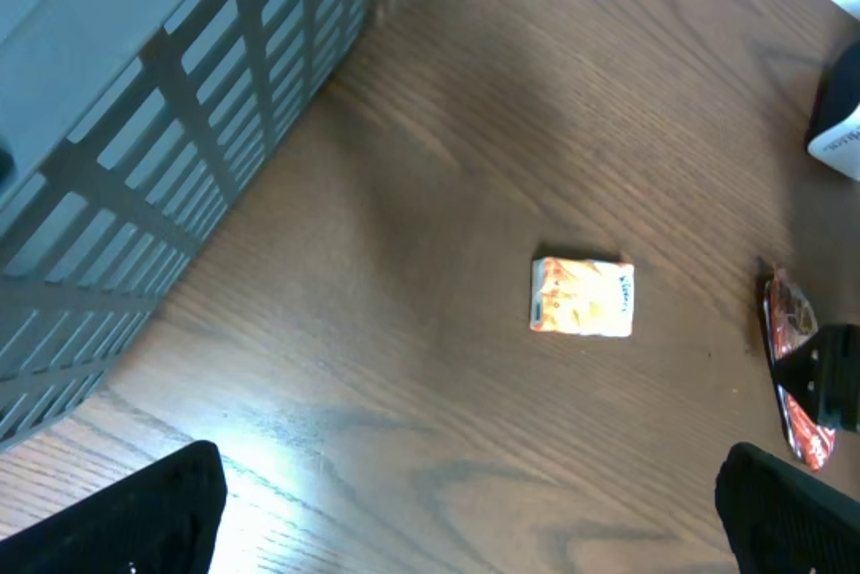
In the end effector frame, the vertical misalignment between the approach axis and the grey slatted basket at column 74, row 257 is six millimetres up.
Relative to the gripper, the grey slatted basket is on the left.
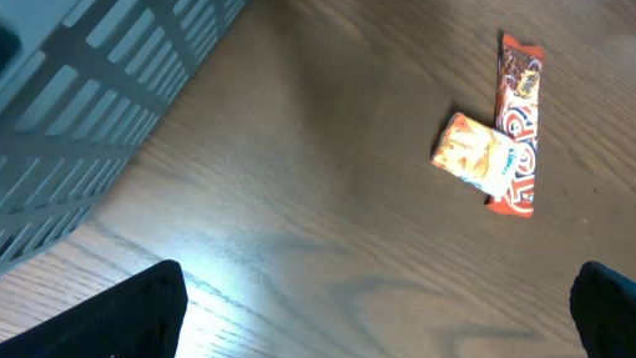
In the end effector frame, the vertical misalignment between the approach axis and the grey slatted basket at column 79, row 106 is eight millimetres up.
Relative to the gripper, the grey slatted basket is on the left.
